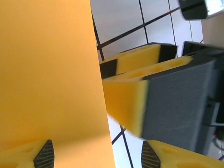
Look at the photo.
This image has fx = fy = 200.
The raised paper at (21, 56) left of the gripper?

yes

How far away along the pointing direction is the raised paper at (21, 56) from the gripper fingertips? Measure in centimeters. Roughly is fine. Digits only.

1

